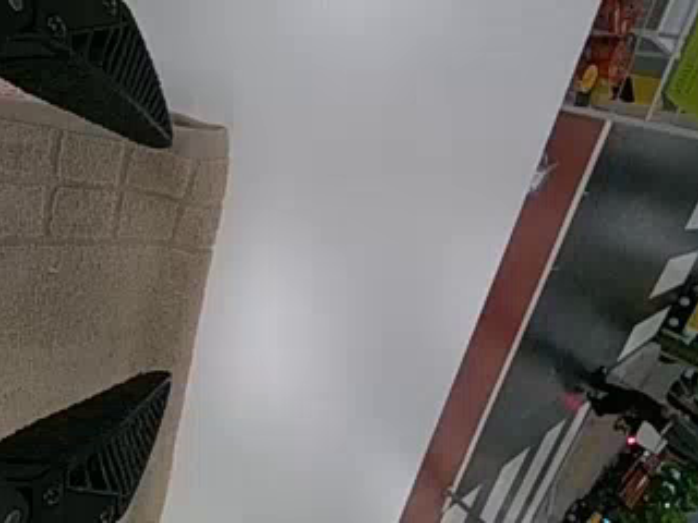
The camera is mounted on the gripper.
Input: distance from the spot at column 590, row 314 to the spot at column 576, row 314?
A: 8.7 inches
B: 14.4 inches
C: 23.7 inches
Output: B
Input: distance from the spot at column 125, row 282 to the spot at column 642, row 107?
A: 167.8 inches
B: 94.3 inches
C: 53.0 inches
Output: B
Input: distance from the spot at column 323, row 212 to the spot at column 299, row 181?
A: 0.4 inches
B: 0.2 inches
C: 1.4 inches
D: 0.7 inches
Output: C
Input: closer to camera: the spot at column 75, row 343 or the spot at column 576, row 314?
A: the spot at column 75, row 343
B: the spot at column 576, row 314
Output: A
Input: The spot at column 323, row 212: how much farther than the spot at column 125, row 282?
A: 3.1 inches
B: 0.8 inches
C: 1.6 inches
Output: A
